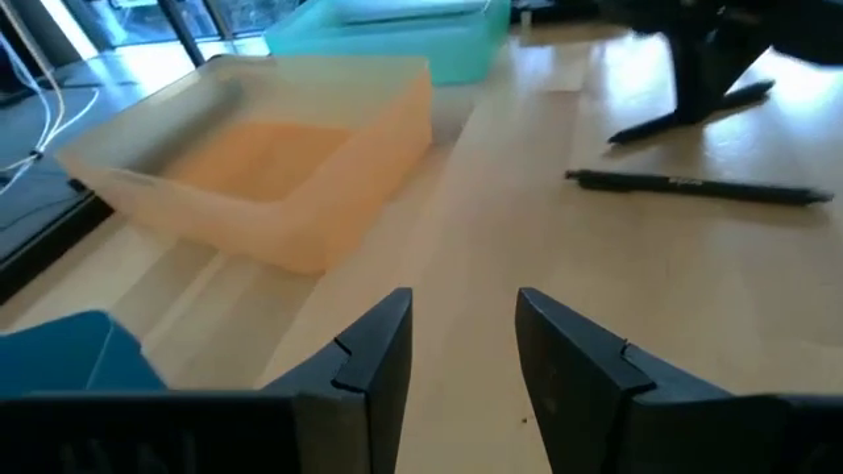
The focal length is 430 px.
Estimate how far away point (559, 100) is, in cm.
38.7
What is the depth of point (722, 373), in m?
0.188
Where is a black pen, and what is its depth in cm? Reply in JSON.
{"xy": [596, 179], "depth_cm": 28.8}
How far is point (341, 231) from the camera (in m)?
0.278
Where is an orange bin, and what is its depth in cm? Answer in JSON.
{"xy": [256, 162], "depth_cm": 40.0}
